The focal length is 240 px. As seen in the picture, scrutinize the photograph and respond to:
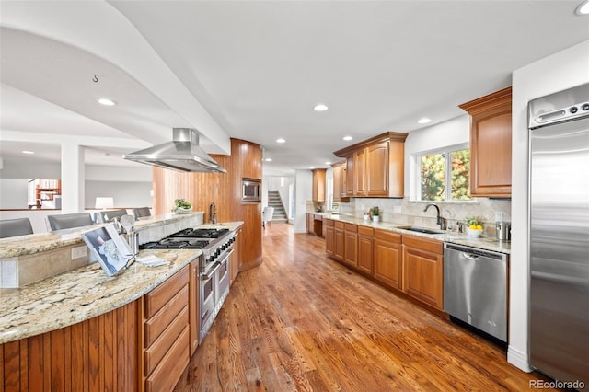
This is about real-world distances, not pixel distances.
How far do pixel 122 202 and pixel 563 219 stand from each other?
9.91 meters

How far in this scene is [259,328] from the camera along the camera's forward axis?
2439 millimetres

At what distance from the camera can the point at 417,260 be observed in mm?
2904

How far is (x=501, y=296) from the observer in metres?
2.08

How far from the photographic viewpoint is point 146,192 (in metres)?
8.29

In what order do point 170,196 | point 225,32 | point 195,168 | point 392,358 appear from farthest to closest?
point 170,196, point 195,168, point 392,358, point 225,32

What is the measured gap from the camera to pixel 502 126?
229cm

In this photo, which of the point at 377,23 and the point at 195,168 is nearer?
the point at 377,23

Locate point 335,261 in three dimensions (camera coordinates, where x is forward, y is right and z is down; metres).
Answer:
(4.98, 0.84, 1.35)

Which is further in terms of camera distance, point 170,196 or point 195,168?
point 170,196

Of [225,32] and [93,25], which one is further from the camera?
[225,32]

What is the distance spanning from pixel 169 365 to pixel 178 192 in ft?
9.93

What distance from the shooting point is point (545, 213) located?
66.9 inches

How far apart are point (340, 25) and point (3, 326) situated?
2052 mm

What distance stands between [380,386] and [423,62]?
2.38m

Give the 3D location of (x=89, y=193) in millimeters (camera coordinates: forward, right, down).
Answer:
(7852, -6625, -74)

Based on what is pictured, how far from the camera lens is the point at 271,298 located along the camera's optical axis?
314cm

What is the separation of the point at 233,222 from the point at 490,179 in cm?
352

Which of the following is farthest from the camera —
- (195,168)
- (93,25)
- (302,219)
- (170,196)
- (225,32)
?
(302,219)

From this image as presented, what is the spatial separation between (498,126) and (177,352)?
3.33m

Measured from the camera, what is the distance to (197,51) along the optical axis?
1688 millimetres

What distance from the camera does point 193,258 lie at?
1.88 m

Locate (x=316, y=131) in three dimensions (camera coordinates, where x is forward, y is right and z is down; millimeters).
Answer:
(3875, 345, -1036)
